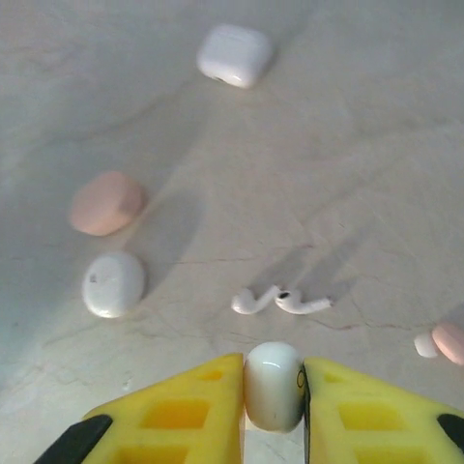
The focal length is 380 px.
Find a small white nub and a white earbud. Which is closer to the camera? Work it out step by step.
Small white nub: at (424, 345), depth ~ 19.7 cm
White earbud: at (287, 300), depth ~ 21.8 cm
Comparison: 19.7 < 21.8
Answer: small white nub
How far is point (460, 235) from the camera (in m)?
0.206
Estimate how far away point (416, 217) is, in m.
0.218
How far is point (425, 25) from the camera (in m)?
0.252
